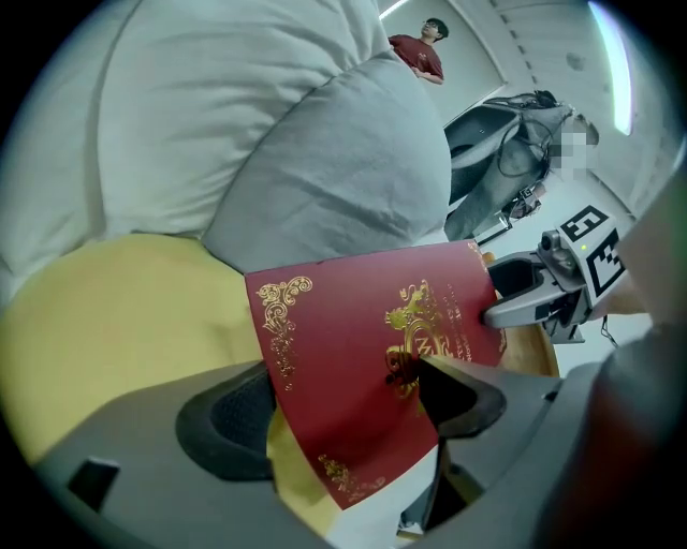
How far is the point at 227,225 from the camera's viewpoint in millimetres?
134

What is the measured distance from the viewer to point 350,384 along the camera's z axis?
7.8cm

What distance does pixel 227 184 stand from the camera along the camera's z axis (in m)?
0.117

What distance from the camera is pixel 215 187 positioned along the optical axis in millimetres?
108

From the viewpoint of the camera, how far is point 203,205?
0.359 ft

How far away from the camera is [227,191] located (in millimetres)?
122
